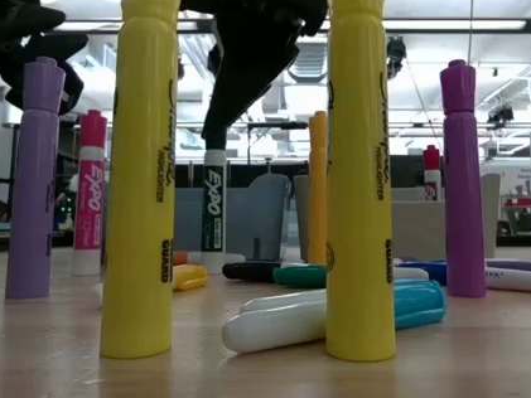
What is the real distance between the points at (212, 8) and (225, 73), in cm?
8.3
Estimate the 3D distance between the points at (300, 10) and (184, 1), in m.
0.133
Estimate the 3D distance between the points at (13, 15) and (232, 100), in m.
0.194
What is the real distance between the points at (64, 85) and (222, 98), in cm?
25.2
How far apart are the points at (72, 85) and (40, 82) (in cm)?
6.0
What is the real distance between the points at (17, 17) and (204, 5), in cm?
14.7
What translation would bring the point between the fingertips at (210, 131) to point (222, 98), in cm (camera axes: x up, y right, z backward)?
2.1, 1.3, 2.1
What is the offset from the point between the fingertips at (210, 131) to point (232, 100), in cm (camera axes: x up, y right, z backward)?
2.0, 2.0, 2.0
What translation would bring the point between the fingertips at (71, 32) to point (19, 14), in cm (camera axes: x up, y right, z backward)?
0.9, -3.4, 1.3
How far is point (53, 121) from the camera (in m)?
0.415
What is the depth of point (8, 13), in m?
0.328
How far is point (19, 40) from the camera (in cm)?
39.7
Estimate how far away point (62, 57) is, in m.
0.352
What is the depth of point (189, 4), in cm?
33.4
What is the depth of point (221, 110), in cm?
29.5
